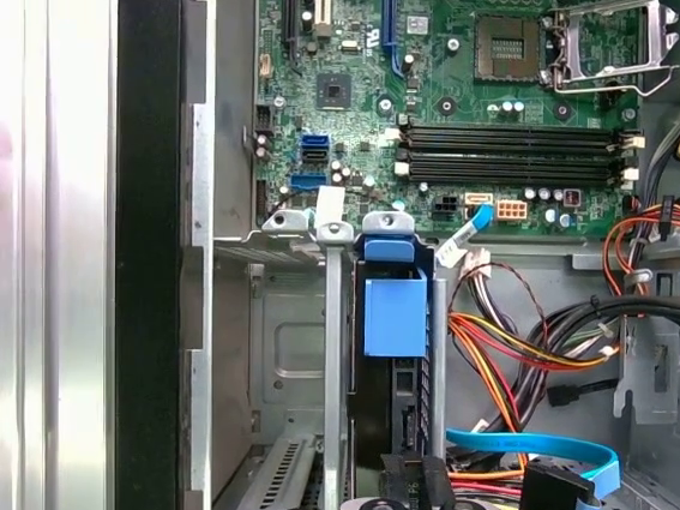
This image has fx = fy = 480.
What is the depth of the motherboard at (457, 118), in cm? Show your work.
Physical span ≈ 24.1 cm
Edges: (256, 118), (636, 118)
Apparent span = 636 - 256 = 380 px
Distance = focal length × physical span / apparent span = 480 × 24.1 / 380 = 30.4 cm
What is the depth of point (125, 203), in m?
0.139
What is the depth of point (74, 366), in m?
0.312
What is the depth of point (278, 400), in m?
0.311
